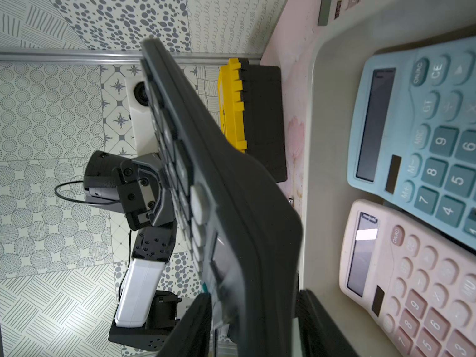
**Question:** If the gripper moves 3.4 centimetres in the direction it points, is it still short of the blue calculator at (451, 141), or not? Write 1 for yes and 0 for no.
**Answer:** 1

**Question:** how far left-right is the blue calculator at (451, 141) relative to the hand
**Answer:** right 13.5 centimetres

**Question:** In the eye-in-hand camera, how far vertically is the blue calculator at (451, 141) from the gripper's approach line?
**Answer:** up 4.8 centimetres

